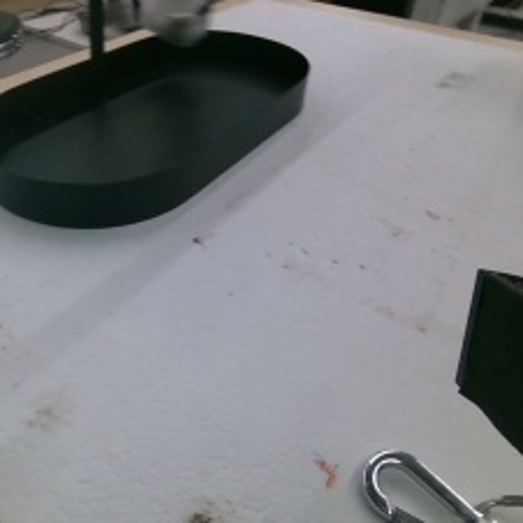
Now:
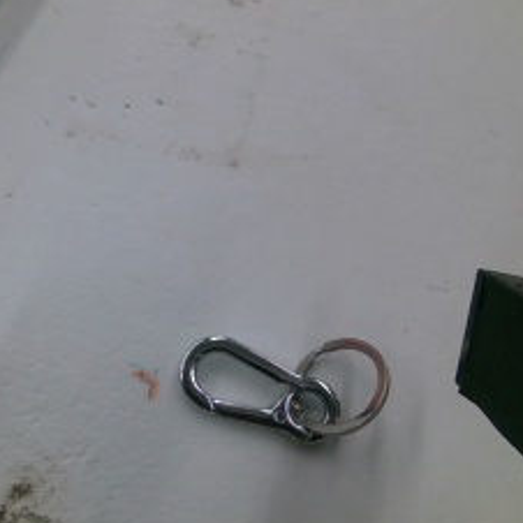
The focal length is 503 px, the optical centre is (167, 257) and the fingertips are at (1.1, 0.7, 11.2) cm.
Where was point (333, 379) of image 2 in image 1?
out of view
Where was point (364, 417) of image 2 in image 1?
out of view
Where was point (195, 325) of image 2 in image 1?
[377, 441]
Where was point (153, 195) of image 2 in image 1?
[350, 330]
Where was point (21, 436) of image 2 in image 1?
[209, 476]
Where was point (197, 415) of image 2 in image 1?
[372, 515]
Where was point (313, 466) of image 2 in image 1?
out of view
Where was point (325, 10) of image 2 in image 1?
[511, 241]
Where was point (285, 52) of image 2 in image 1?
[474, 261]
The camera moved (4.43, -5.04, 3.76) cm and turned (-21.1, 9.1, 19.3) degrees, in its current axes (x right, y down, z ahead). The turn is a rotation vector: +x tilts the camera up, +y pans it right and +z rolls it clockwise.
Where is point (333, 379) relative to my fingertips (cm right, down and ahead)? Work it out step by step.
Same point in image 1: out of view, so can't triangulate
Estimated depth ≈ 15.7 cm
Right of the camera = (x − centre x) × depth / focal length = (333 − 167) × 15.7 / 503 = 5.2 cm
Down from the camera = (y − centre y) × depth / focal length = (379 − 257) × 15.7 / 503 = 3.8 cm
From the fingertips = (right, down, depth) − fingertips = (5.2, 3.8, 15.7) − (1.1, 0.7, 11.2) = (4.1, 3.1, 4.5) cm
Is that point where the fingertips would close? no
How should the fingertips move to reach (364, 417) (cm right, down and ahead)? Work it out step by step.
Same point in image 1: out of view, so can't triangulate
Estimated depth ≈ 14.6 cm
Right of the camera = (x − centre x) × depth / focal length = (364 − 167) × 14.6 / 503 = 5.7 cm
Down from the camera = (y − centre y) × depth / focal length = (417 − 257) × 14.6 / 503 = 4.6 cm
From the fingertips = (right, down, depth) − fingertips = (5.7, 4.6, 14.6) − (1.1, 0.7, 11.2) = (4.6, 3.9, 3.4) cm
Is that point where the fingertips would close? no
